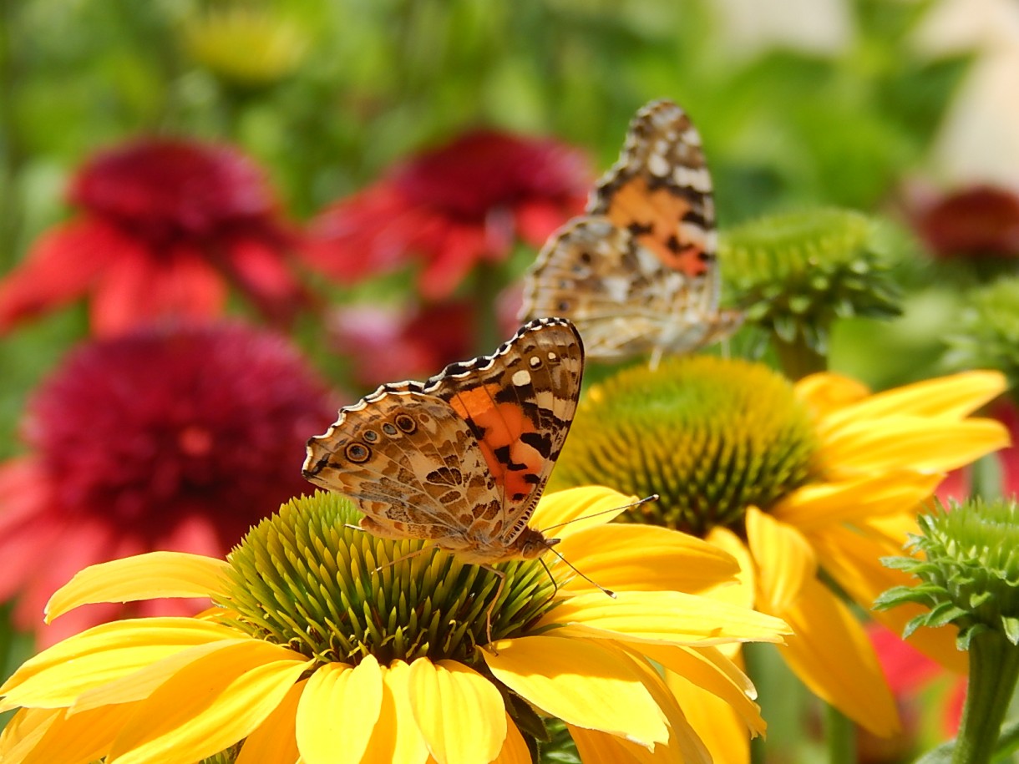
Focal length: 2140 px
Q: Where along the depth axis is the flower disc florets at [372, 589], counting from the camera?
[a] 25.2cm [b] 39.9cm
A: [a] 25.2cm
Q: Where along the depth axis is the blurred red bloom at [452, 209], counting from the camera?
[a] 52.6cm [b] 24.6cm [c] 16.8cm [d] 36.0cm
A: [a] 52.6cm
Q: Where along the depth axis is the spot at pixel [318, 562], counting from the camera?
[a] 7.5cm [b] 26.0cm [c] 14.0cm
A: [b] 26.0cm
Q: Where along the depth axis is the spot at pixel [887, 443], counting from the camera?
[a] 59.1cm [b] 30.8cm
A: [b] 30.8cm
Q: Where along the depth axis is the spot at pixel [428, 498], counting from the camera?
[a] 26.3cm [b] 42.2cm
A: [a] 26.3cm
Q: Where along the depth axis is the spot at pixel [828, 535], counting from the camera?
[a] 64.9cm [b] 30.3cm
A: [b] 30.3cm
